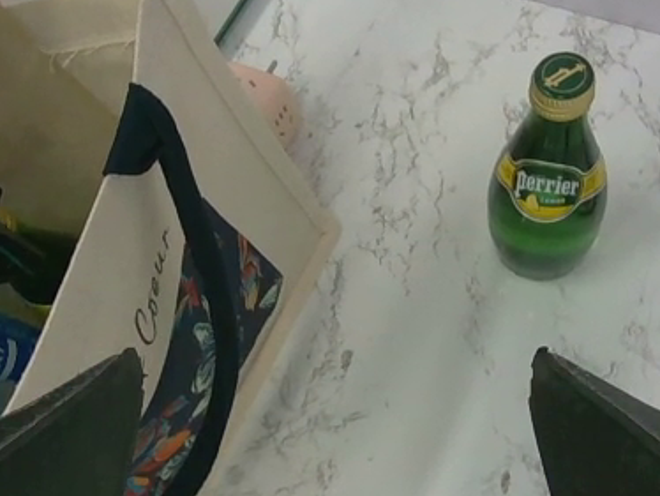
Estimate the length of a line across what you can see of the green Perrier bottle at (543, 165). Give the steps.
Real span ≈ 5.6 cm
Edge pixels: (495, 165), (604, 165)
Apparent span = 604 - 495 = 109 px
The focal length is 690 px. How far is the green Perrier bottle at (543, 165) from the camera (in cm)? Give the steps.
Distance from the camera = focal length × real span / apparent span = 690 × 5.6 / 109 = 35.4 cm
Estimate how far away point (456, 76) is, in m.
0.53
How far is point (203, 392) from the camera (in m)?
0.39
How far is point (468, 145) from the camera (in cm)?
50.7
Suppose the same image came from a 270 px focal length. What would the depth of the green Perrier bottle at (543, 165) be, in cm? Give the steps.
Distance from the camera = focal length × real span / apparent span = 270 × 5.6 / 109 = 13.9 cm
